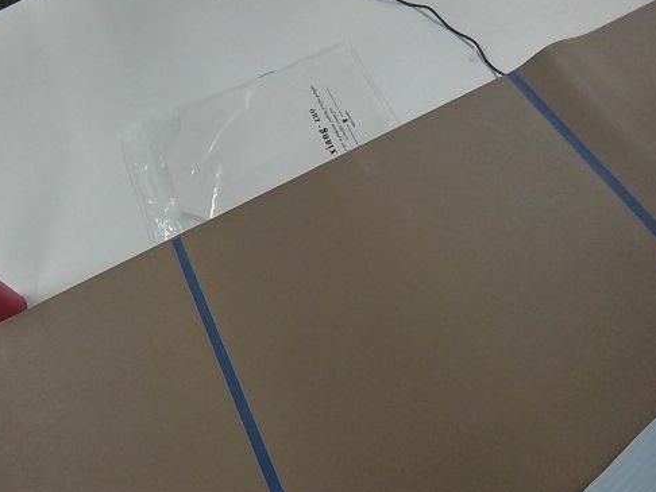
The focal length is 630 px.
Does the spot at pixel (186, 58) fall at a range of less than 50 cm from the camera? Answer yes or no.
No.

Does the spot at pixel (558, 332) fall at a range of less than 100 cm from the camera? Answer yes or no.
Yes.

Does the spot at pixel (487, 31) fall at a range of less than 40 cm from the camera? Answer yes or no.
No.

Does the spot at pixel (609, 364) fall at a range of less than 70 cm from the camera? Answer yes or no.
Yes.

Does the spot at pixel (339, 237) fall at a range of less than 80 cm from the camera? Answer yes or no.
Yes.

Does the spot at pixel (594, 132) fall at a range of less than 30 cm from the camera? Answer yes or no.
No.

